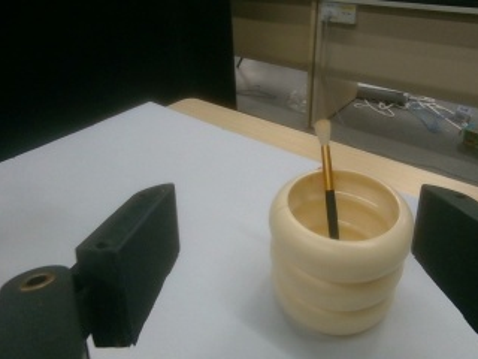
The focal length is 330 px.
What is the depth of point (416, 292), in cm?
28.5
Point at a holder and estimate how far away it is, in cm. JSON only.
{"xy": [339, 250], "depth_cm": 20.0}
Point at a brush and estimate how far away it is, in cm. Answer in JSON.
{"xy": [327, 186], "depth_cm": 26.0}
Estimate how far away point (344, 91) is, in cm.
200.3
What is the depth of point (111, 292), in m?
0.065
